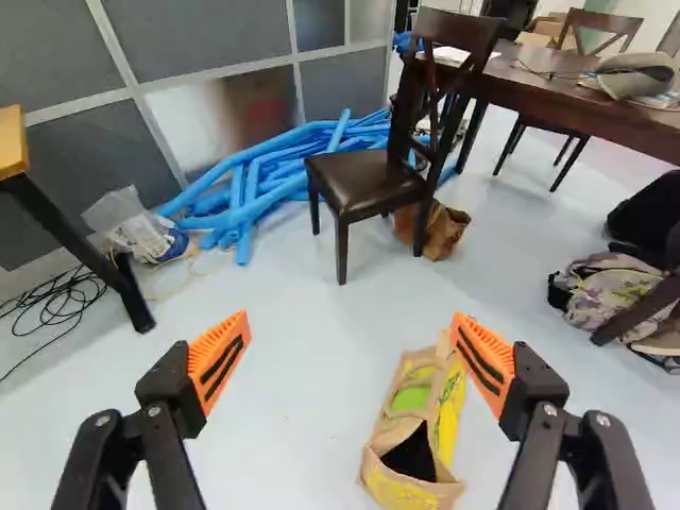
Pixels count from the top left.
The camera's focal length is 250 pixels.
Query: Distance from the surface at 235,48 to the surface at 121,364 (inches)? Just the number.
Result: 57.9
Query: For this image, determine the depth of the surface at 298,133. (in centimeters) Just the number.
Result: 164.0
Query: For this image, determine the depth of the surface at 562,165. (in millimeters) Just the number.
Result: 1999
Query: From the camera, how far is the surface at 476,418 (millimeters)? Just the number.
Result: 842
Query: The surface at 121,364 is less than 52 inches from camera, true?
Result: yes
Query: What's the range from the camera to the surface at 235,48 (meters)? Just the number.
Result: 1.199
